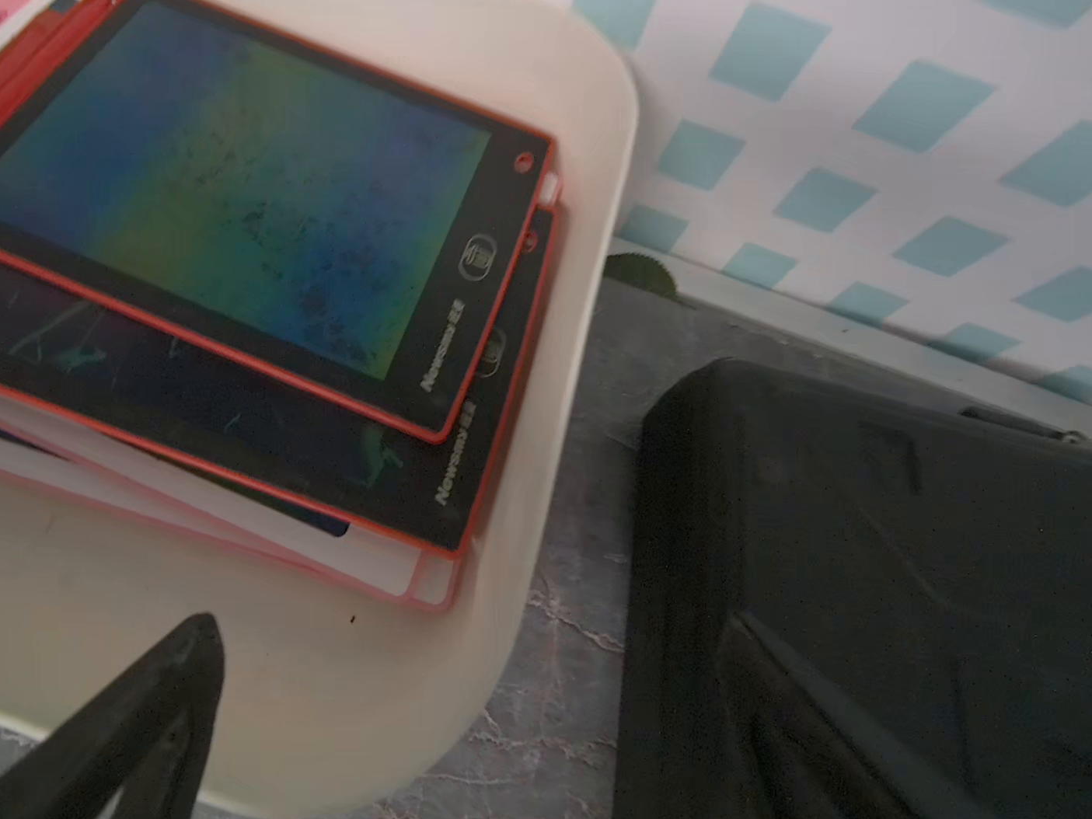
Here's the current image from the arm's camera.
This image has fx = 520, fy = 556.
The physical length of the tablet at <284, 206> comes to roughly 219 mm.
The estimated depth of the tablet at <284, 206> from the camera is 210 mm.
